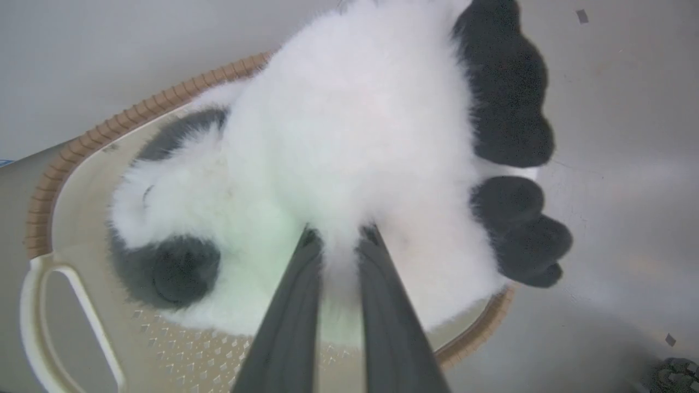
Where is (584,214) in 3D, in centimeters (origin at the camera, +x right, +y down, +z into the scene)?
(32.9, 3.4, 35.4)

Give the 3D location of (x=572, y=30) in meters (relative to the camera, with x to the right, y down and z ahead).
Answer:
(0.327, -0.230, 0.363)

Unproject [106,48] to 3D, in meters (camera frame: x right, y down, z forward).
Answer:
(-0.169, -0.100, 0.178)

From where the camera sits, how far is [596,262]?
0.349 m

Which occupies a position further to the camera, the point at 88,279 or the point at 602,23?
the point at 602,23

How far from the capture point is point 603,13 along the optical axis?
36.7 centimetres

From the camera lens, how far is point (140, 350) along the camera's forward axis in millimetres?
197

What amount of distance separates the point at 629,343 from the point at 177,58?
632mm

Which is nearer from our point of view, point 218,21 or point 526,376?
point 218,21

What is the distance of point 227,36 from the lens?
0.686ft

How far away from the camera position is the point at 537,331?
0.336m

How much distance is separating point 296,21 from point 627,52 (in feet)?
1.618

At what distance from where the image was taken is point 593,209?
35.5cm

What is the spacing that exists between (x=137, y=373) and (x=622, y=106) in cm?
64.0

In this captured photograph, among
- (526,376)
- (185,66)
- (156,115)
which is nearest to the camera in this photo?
(156,115)

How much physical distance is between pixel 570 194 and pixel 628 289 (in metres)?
0.157

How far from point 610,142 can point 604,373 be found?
1.049ft

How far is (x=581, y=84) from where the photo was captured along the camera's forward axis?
36.2cm

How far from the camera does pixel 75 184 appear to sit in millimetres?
176

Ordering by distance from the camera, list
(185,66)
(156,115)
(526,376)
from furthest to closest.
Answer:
1. (526,376)
2. (185,66)
3. (156,115)

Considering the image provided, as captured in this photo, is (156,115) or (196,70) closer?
(156,115)

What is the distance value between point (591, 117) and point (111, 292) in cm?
58.1

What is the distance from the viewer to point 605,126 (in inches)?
14.26
